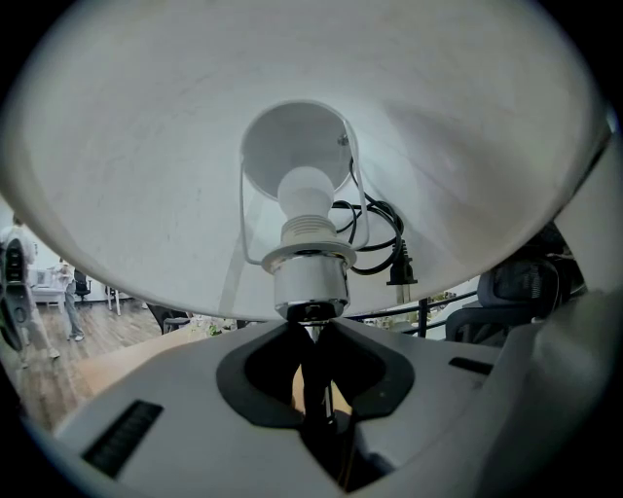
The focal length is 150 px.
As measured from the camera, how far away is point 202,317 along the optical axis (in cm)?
62.0

